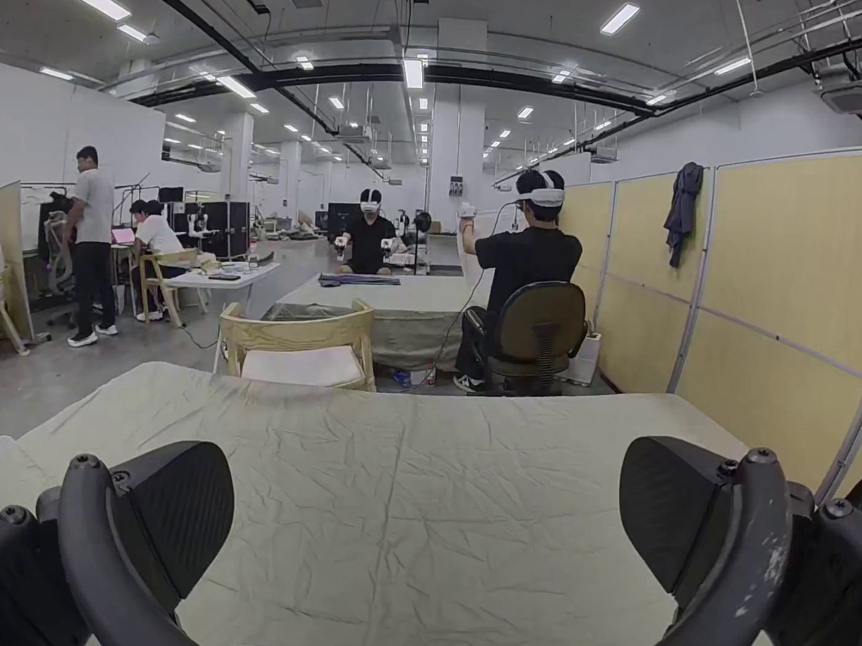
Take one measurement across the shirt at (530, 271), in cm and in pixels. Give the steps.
Physical size: about 41.1 cm
Edges: (493, 279), (578, 262)
Size in the image = sqrt((578 - 493)^2 + (279 - 262)^2) = 87 px
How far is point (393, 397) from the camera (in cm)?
101.9
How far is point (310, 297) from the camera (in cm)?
215.6
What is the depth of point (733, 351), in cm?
104.7
